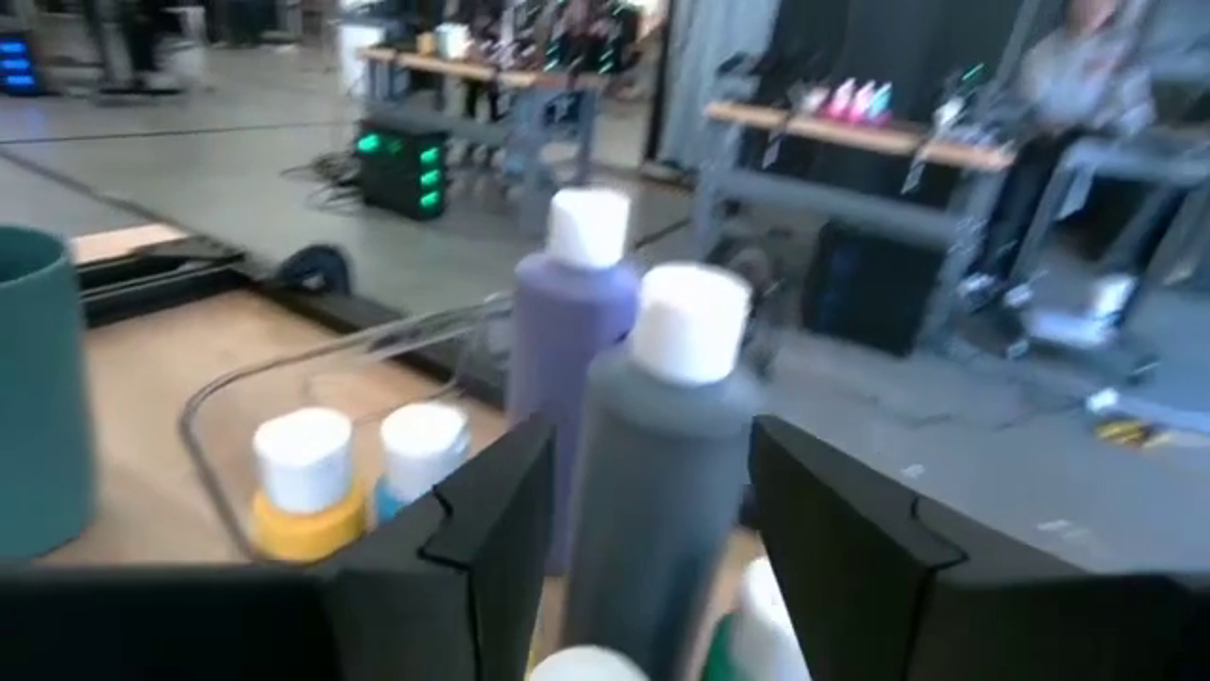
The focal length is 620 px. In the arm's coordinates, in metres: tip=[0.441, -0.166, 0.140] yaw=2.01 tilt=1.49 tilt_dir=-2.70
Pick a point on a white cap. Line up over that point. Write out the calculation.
White cap: pixel (694, 296)
Going straight down, the gripper lands: below the image
Gap right in the image ≈ 0.011 m
Gap up in the image ≈ 0.052 m
Image right, in the arm's axes = (cos(yaw), sin(yaw)) = (cos(2.01), sin(2.01)) = (-0.425, 0.905)
Image up, in the arm's axes = (-sin(yaw), cos(yaw)) = (-0.905, -0.425)
Move = gap right × image right + gap up × image up = 0.011 × (-0.425, 0.905) + 0.052 × (-0.905, -0.425) = (-0.052, -0.012) m
Goal = tip + move = (0.441, -0.166) + (-0.052, -0.012) = (0.389, -0.178) m
Distance to move = √((-0.052)² + (-0.012)²) = 0.053 m
Lined up to begin with (within 0.02 m)? 0.053 ≥ 0.02, so no
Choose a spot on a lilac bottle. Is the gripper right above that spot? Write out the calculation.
Lilac bottle: pixel (577, 282)
Going straight down, the gripper lands: below the image
Gap right in the image ≈ -0.019 m
Gap up in the image ≈ 0.115 m
Image right, in the arm's axes = (cos(yaw), sin(yaw)) = (cos(2.01), sin(2.01)) = (-0.425, 0.905)
Image up, in the arm's axes = (-sin(yaw), cos(yaw)) = (-0.905, -0.425)
Move = gap right × image right + gap up × image up = -0.019 × (-0.425, 0.905) + 0.115 × (-0.905, -0.425) = (-0.096, -0.066) m
Goal = tip + move = (0.441, -0.166) + (-0.096, -0.066) = (0.345, -0.232) m
Distance to move = √((-0.096)² + (-0.066)²) = 0.116 m
Lined up (within 0.02 m)? 0.116 ≥ 0.02, so no
